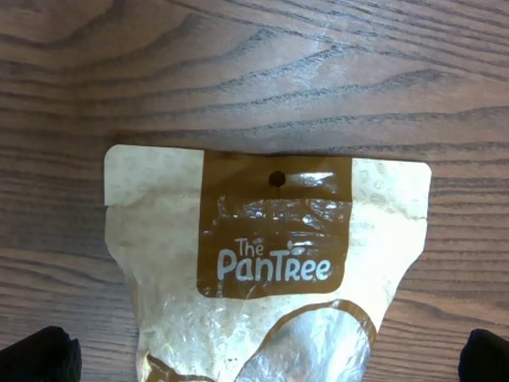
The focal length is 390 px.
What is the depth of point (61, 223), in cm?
18.9
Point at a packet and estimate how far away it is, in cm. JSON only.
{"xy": [264, 244], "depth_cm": 17.3}
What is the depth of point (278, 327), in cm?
18.7
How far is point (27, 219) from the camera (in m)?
0.187
